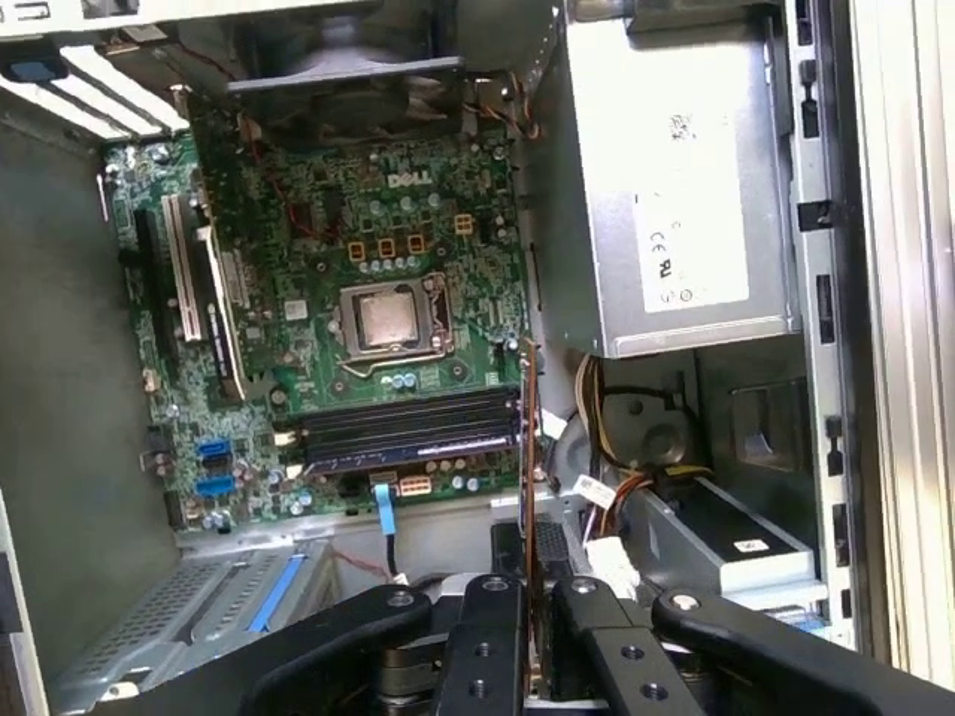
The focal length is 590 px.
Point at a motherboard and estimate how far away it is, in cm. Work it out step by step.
Location: (330, 297)
Edges: (132, 329), (526, 278)
Apparent span = √((526 − 132)² + (329 − 278)²) = 397 px
Physical span ≈ 24.7 cm
Distance from the camera = focal length × physical span / apparent span = 590 × 24.7 / 397 = 36.7 cm
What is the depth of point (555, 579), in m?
0.129
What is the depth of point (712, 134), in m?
0.228
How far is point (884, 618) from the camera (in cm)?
23.4
